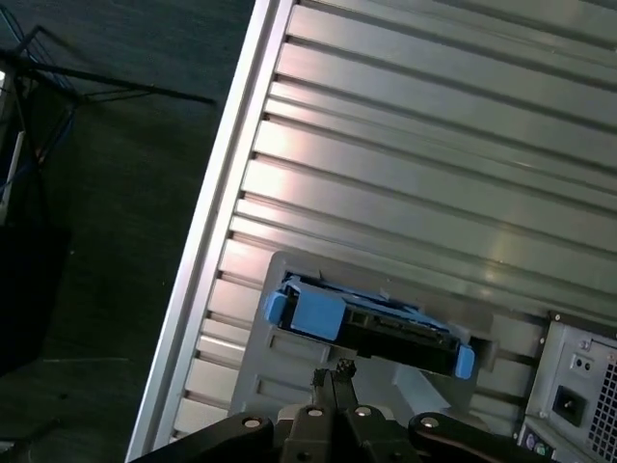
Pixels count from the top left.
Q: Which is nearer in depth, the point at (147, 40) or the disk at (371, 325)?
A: The disk at (371, 325)
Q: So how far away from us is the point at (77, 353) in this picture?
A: 117.9 centimeters
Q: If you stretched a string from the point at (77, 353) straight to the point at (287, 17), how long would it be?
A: 121.7 centimeters
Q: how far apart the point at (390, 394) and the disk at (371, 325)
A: 18.1 centimeters
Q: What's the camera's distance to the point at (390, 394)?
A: 35.7 centimeters
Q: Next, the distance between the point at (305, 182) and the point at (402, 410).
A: 23.4 centimeters
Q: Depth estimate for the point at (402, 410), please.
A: 35.6 centimeters
